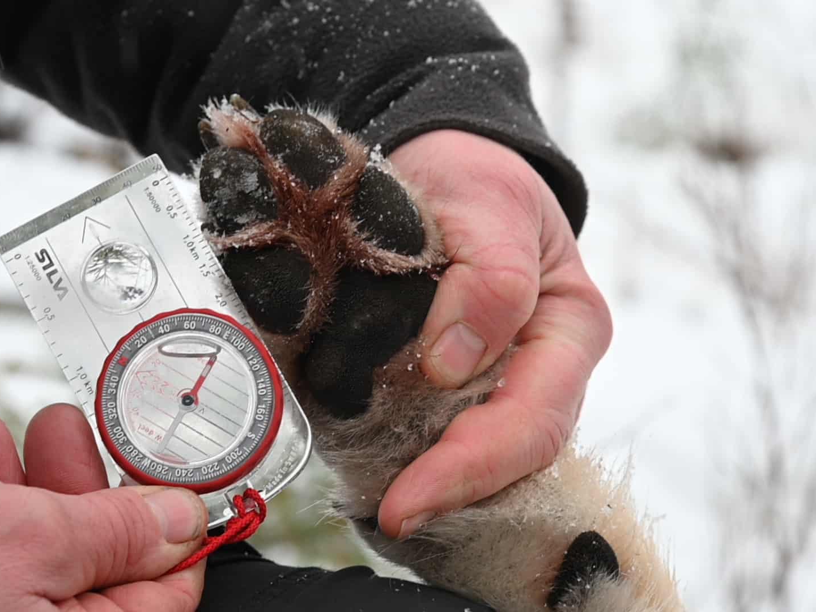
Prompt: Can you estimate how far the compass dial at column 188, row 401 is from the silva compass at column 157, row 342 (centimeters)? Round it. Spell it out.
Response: two centimetres

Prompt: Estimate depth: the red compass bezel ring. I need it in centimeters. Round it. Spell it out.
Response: thirty-seven centimetres

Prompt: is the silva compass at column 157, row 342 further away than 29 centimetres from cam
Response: yes

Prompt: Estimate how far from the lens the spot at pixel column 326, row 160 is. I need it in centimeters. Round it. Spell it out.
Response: thirty-seven centimetres

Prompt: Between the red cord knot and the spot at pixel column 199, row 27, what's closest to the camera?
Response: the red cord knot

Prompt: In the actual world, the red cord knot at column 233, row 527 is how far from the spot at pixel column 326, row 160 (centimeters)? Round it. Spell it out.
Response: eleven centimetres

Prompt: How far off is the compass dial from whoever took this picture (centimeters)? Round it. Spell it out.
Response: thirty-eight centimetres

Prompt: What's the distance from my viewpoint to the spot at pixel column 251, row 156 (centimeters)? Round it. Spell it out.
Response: thirty-seven centimetres

